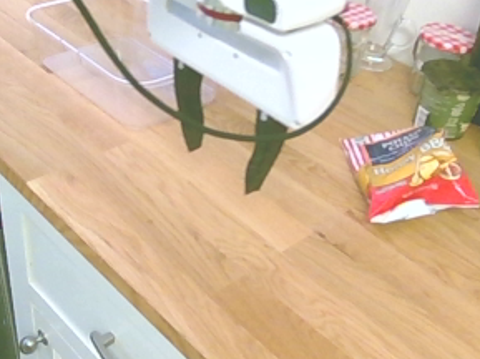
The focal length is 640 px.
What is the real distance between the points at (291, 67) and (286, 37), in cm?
2.5
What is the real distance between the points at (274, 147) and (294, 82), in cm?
9.2
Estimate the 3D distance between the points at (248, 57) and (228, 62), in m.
0.026
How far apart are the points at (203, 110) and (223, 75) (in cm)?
8.2
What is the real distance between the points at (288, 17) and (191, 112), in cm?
18.7
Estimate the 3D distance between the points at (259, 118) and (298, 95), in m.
0.065
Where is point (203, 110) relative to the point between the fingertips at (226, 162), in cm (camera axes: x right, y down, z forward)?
-2.2, -4.9, 0.3
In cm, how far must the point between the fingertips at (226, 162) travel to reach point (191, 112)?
5.8
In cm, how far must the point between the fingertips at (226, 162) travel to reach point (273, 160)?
5.9
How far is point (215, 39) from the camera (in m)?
0.530
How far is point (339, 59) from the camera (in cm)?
48.1
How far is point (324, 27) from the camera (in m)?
0.468
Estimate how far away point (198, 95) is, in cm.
60.2
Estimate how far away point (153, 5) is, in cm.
57.7
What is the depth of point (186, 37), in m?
0.558
